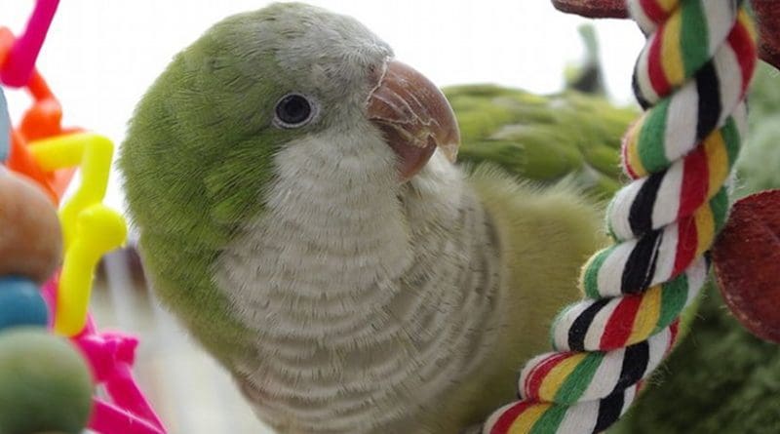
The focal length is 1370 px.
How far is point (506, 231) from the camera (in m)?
0.311
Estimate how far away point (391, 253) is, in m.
0.279
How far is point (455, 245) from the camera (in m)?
0.291
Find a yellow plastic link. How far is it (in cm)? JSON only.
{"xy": [82, 220], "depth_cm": 25.9}
